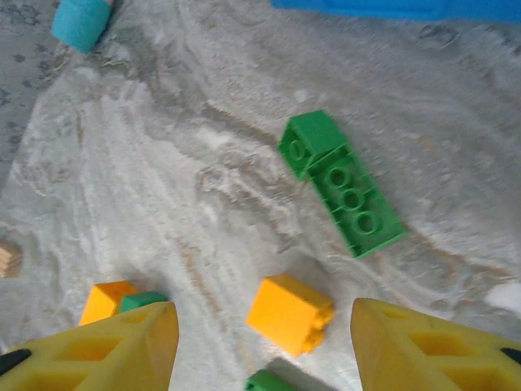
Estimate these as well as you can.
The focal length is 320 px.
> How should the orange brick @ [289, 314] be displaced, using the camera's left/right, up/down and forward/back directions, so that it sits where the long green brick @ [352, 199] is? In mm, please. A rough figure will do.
38 mm right / 67 mm up / 7 mm forward
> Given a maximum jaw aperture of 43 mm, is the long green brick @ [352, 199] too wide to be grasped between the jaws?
nope
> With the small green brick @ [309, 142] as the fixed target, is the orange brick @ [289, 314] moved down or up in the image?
up
